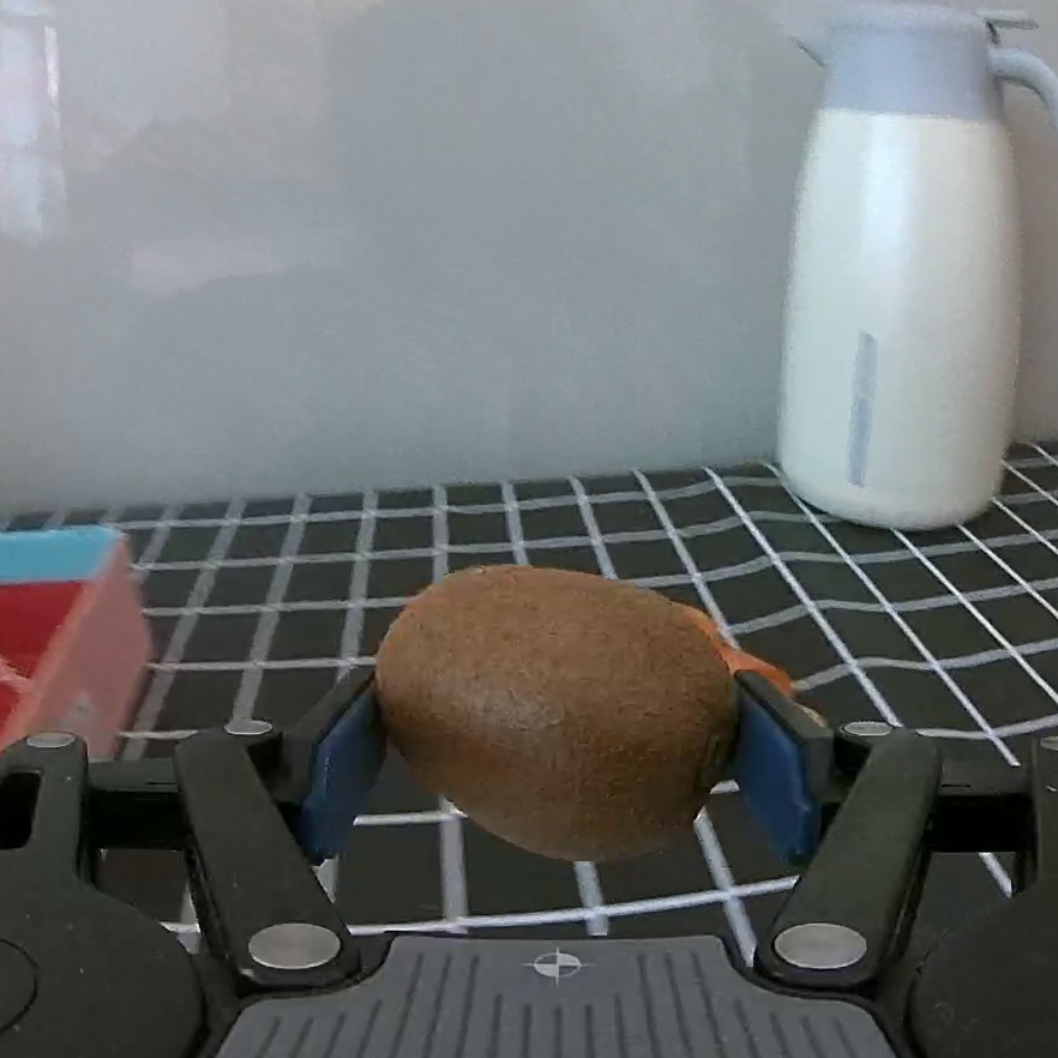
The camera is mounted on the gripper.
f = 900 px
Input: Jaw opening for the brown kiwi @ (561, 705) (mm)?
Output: Approximately 53 mm
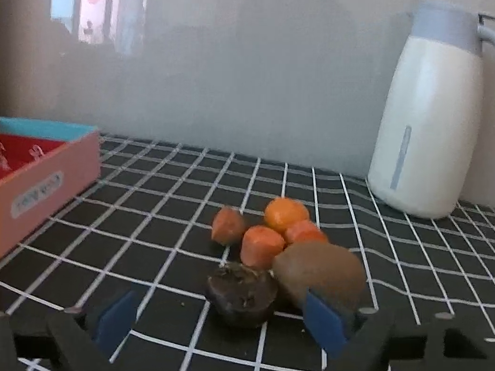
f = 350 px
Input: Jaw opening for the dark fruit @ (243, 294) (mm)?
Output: Approximately 41 mm
